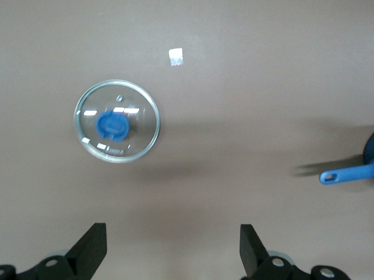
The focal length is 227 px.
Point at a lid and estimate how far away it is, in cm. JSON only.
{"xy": [117, 121], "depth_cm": 43.0}
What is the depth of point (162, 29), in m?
0.44
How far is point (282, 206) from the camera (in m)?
0.56
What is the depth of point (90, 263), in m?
0.13
